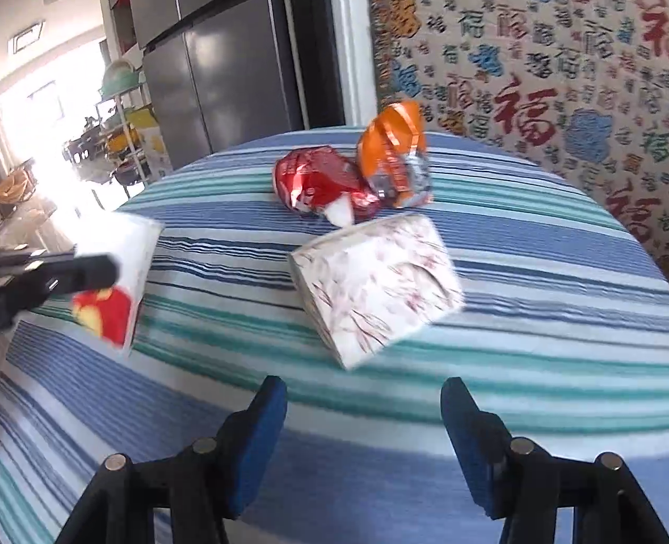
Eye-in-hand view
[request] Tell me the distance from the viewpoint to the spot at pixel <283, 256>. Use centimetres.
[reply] 22.0cm
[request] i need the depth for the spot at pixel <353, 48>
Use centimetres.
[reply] 48.6cm
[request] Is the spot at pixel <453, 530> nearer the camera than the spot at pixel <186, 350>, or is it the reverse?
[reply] the spot at pixel <453, 530>
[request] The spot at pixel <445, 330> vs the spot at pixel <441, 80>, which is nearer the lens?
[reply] the spot at pixel <445, 330>
